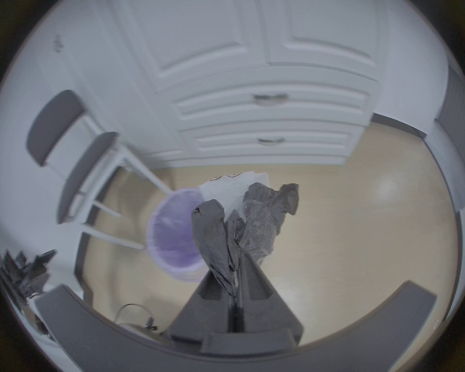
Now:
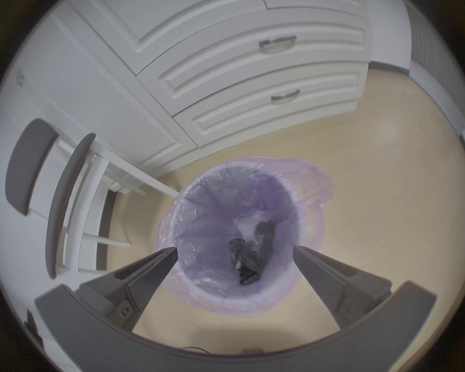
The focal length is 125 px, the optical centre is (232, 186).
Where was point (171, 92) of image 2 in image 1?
[180, 115]
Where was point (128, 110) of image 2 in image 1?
[147, 116]
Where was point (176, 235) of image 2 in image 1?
[153, 221]
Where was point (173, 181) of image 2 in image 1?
[169, 176]
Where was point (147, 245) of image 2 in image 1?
[134, 221]
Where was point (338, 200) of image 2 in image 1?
[283, 238]
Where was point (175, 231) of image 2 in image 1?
[153, 219]
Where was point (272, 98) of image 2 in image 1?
[259, 140]
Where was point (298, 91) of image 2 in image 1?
[284, 139]
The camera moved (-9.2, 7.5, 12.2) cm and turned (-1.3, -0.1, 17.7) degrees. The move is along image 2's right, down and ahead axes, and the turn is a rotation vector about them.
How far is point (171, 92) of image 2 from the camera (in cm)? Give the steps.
Match in image 1: (180, 115)
Lens distortion: too large to triangulate
Depth ≈ 31.0 cm
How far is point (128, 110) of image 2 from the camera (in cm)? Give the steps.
Match in image 1: (147, 116)
Lens distortion: too large to triangulate
Depth ≈ 31.5 cm
